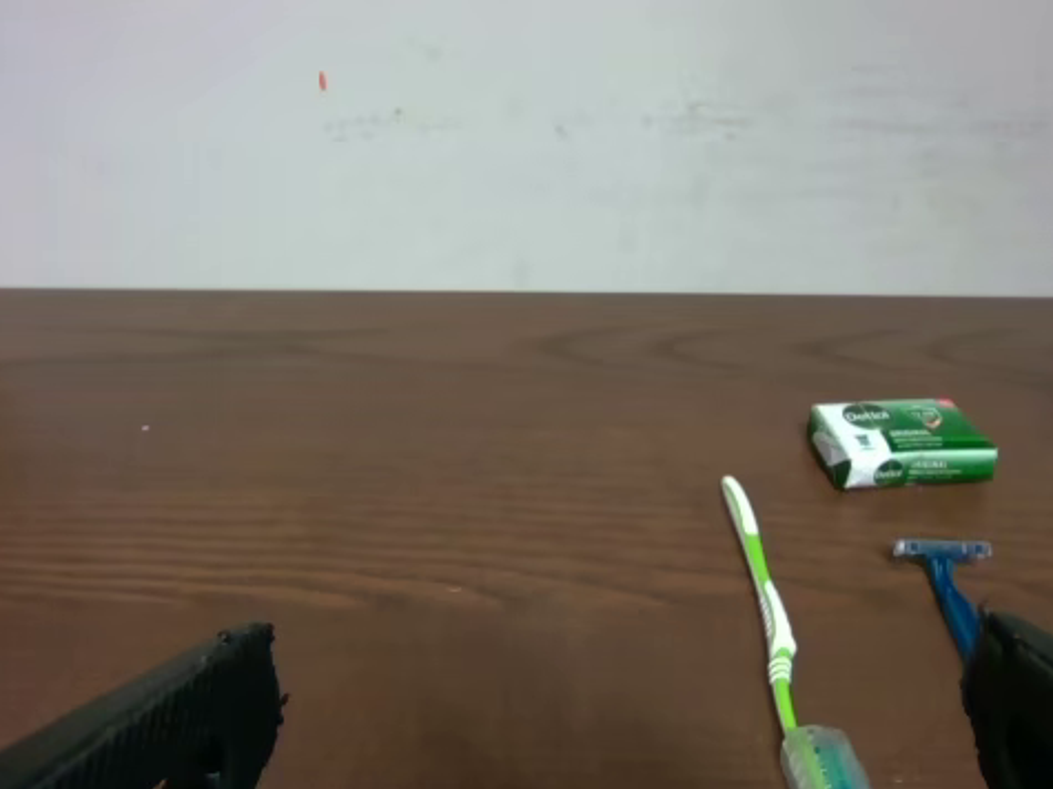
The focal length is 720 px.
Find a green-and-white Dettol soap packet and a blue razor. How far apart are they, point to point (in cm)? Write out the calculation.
Green-and-white Dettol soap packet: pixel (905, 442), depth ≈ 38.5 cm
Blue razor: pixel (941, 555), depth ≈ 33.9 cm
Gap across the image ≈ 5.1 cm
Depth gap = 38.5 − 33.9 = 4.6 cm
Distance = √(gap across the image² + depth gap²) = √(5.1² + 4.6²) = 6.9 cm
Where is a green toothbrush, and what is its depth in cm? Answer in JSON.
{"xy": [812, 754], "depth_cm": 24.7}
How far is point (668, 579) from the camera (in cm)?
33.4
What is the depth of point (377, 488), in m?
0.387
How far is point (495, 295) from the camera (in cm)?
61.0
